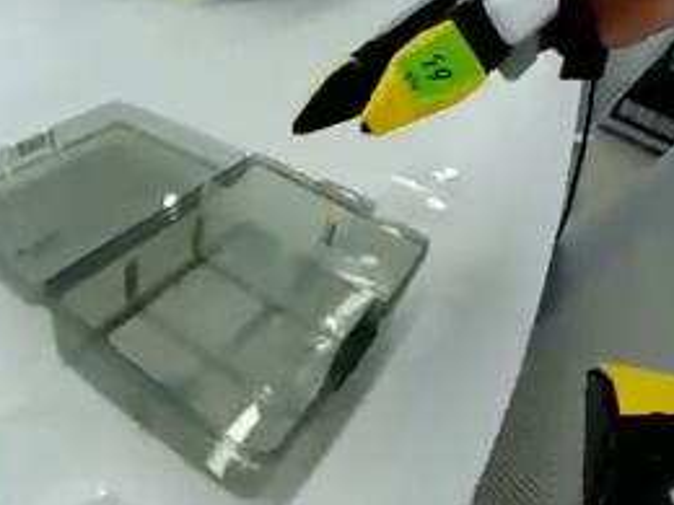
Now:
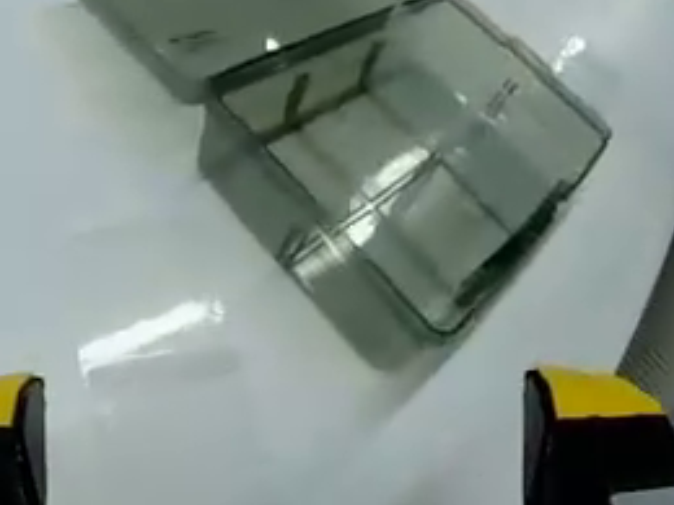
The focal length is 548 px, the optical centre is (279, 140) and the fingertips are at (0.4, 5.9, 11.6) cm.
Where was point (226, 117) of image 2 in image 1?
[68, 317]
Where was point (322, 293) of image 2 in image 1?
[180, 444]
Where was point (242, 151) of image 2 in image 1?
[87, 344]
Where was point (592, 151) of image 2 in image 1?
[411, 262]
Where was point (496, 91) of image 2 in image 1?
[319, 233]
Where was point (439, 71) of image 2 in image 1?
[267, 226]
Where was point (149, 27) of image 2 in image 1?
[0, 242]
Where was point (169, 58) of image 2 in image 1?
[17, 269]
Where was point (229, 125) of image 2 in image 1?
[72, 323]
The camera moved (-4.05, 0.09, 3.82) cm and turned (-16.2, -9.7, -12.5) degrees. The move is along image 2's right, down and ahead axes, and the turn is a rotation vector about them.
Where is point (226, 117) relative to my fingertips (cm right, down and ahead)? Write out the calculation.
Same point in image 1: (68, 317)
Lens distortion: too large to triangulate
Depth by eye ≈ 18.0 cm
Right of the camera = (x − centre x) × depth / focal length = (226 − 279) × 18.0 / 548 = -1.7 cm
Down from the camera = (y − centre y) × depth / focal length = (117 − 140) × 18.0 / 548 = -0.8 cm
Offset = (right, down, depth) − fingertips = (-1.7, -0.8, 18.0) − (0.4, 5.9, 11.6) = (-2.1, -6.7, 6.4) cm
Would closing now pinch that exact spot? no
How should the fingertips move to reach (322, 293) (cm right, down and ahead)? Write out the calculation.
Same point in image 1: (180, 444)
Lens distortion: too large to triangulate
Depth by eye ≈ 18.8 cm
Right of the camera ≈ 1.5 cm
Down from the camera ≈ 5.5 cm
Offset = (right, down, depth) − fingertips = (1.5, 5.5, 18.8) − (0.4, 5.9, 11.6) = (1.1, -0.4, 7.2) cm
Would closing now pinch that exact spot? no
